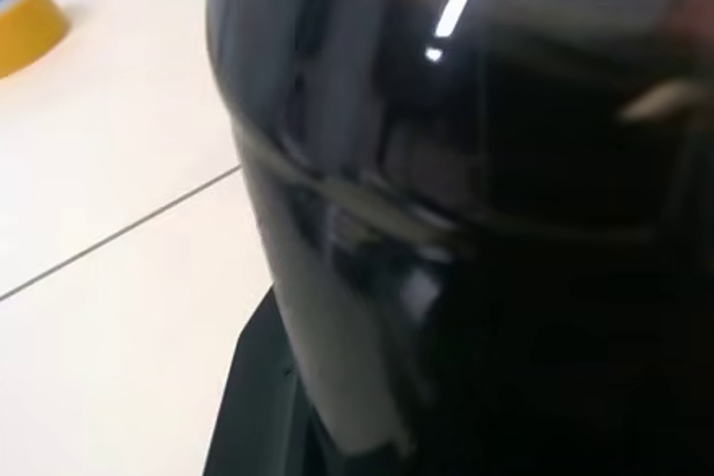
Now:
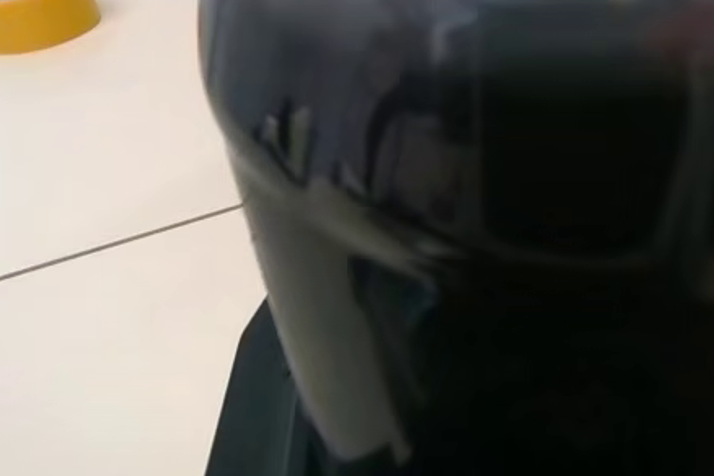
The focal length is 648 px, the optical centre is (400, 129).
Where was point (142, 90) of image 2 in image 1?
[114, 90]
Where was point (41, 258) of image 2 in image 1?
[31, 276]
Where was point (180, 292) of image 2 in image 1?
[165, 283]
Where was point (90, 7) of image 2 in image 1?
[56, 20]
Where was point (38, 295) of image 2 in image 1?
[30, 313]
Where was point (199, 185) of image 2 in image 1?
[175, 171]
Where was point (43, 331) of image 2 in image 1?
[38, 348]
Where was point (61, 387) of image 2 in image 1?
[59, 399]
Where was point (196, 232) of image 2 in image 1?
[176, 219]
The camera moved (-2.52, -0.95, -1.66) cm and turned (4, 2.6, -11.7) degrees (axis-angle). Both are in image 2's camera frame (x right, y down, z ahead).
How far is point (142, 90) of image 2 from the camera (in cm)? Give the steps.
In image 1: (114, 90)
Lens distortion: small
With the camera's turn undone = (114, 90) rotated by (-4, -2.6, 11.7) degrees = (89, 74)
Shift in x = 89 − 142 = -53 px
Pixels from centre = 89 − 400 = -311 px
Depth = (focal length × move right − pixels from centre × move ahead) / shift = (648 × (-2.52) − (-311) × (-1.66)) / (-53) = (-1632.96 − 516.26) / (-53) = -2149.22 / (-53) = 40.6 cm
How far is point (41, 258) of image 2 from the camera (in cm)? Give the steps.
In image 1: (31, 276)
Lens distortion: small
With the camera's turn undone = (31, 276) rotated by (-4, -2.6, 11.7) degrees = (-43, 244)
Shift in x = -43 − 41 = -84 px
Pixels from centre = -43 − 400 = -443 px
Depth = (focal length × move right − pixels from centre × move ahead) / shift = (648 × (-2.52) − (-443) × (-1.66)) / (-84) = (-1632.96 − 735.38) / (-84) = -2368.34 / (-84) = 28.2 cm
